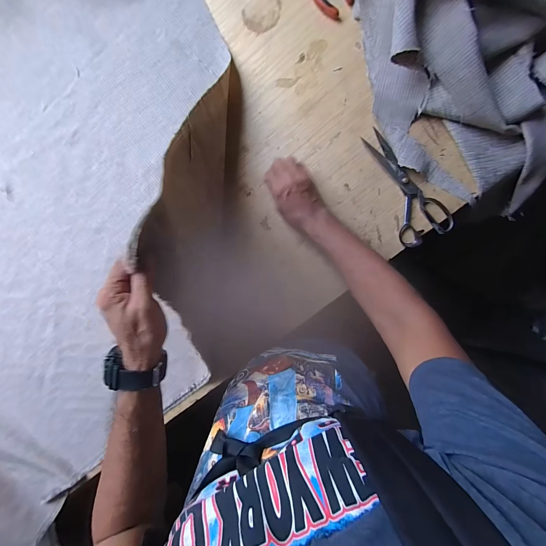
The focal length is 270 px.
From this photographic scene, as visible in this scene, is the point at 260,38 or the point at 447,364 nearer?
the point at 447,364

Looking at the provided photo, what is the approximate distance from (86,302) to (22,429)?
1.181ft

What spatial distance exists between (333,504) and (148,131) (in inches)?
26.26

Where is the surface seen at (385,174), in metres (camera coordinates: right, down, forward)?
(0.223, -0.194, 0.530)

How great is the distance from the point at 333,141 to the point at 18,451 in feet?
3.368

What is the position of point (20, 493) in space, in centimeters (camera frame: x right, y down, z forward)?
(-65.4, 57.2, 69.6)

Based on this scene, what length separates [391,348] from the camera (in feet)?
1.193

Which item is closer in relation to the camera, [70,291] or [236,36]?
[236,36]

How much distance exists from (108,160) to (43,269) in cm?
29.5

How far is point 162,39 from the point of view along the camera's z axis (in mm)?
540

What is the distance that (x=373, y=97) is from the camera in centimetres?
50.8

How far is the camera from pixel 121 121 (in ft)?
1.854

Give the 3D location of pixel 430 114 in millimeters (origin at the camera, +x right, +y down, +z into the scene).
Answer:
(292, -295, 499)

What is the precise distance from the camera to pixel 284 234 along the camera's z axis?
568 mm

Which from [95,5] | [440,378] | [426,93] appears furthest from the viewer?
[95,5]

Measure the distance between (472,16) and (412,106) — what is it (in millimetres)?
127

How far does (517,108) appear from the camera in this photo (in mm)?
462

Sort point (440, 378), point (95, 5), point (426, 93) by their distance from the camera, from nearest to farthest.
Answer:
point (440, 378) < point (426, 93) < point (95, 5)

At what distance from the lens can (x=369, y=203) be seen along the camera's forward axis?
54.3cm

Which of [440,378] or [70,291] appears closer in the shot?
[440,378]

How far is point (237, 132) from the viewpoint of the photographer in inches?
21.43

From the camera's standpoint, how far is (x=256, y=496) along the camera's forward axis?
226 millimetres

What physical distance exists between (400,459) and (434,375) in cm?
9.5
